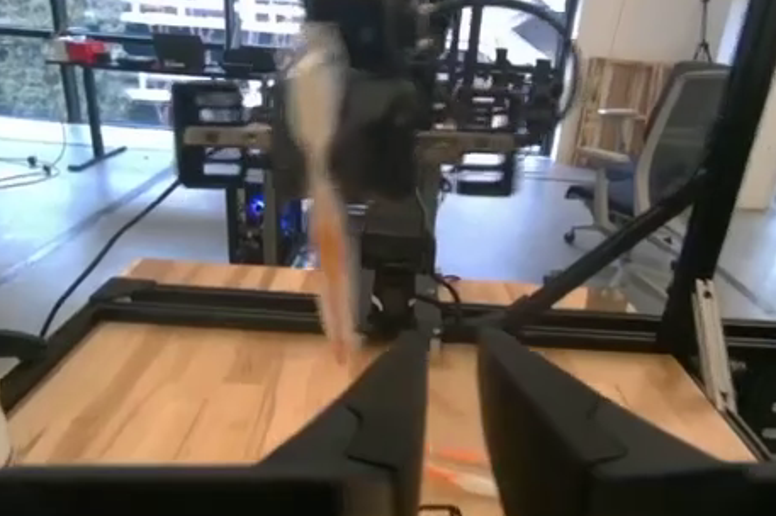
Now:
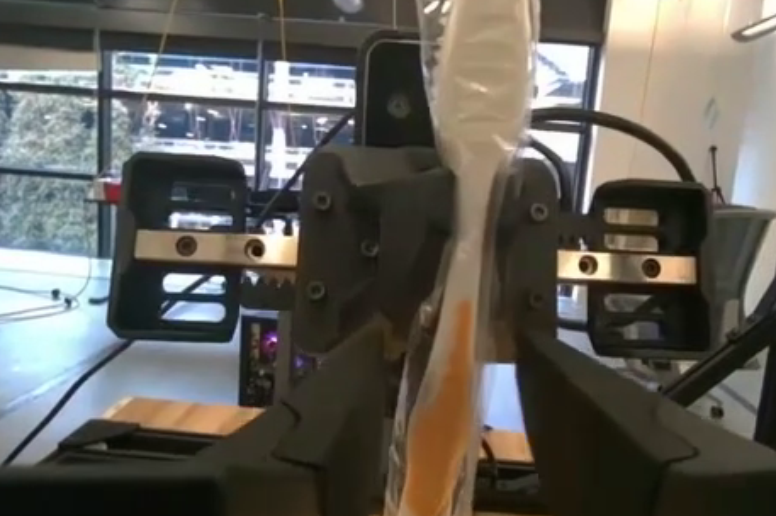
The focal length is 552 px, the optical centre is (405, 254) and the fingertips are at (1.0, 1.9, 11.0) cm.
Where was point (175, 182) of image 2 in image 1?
[197, 94]
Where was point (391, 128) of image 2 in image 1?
[357, 50]
